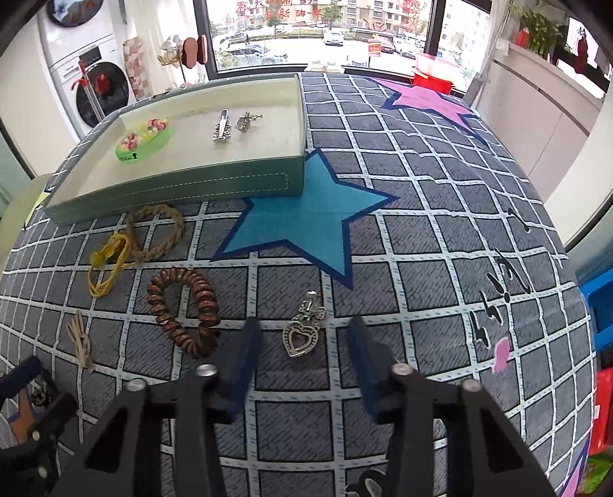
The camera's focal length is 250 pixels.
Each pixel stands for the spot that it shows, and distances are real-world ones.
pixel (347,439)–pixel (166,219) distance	19.3cm
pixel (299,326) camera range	12.6cm
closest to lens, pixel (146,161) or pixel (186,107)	pixel (146,161)
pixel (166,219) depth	17.1cm
